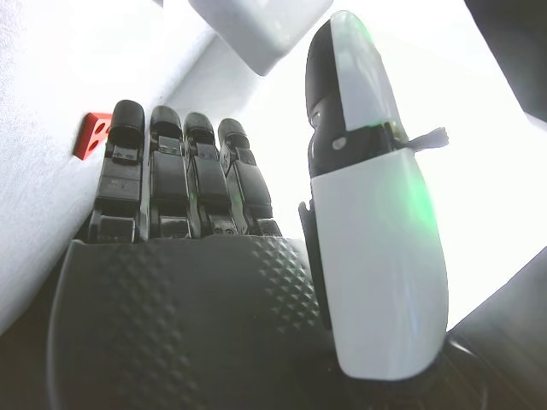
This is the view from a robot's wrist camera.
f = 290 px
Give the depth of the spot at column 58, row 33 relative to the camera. 14.0cm
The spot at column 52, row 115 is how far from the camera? 18.4cm
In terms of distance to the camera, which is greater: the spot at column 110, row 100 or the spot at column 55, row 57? the spot at column 110, row 100
